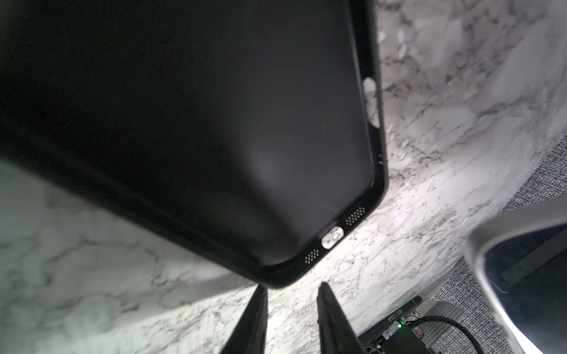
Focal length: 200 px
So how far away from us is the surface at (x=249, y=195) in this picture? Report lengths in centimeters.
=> About 7.0cm.
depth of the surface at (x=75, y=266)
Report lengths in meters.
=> About 0.053m.
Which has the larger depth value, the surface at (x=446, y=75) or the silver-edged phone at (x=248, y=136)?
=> The surface at (x=446, y=75).
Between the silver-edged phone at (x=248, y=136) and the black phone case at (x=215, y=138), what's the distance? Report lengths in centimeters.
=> About 1.0cm.
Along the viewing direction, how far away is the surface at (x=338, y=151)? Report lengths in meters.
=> About 0.082m.
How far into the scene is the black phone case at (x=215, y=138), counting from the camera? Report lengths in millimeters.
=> About 54mm.
